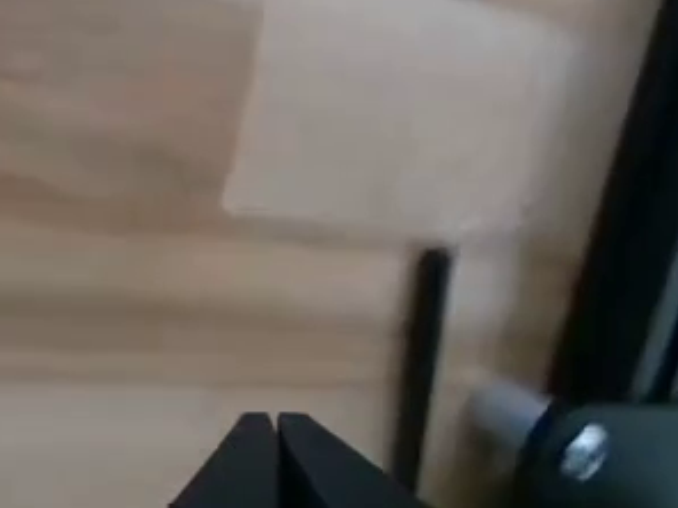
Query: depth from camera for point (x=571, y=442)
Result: Depth: 15.7 centimetres.
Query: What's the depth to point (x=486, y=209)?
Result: Close to 16.1 centimetres.
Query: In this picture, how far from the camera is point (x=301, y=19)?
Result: 12.9 centimetres from the camera.
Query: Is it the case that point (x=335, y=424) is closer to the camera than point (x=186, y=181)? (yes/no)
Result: No
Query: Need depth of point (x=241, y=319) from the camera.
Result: It's about 13.5 centimetres away.
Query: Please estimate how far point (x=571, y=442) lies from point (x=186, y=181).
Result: Close to 9.4 centimetres.
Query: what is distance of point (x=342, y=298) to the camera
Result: Estimated at 14.6 centimetres.
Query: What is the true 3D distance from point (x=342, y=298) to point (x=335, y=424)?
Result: My estimate is 2.7 centimetres.
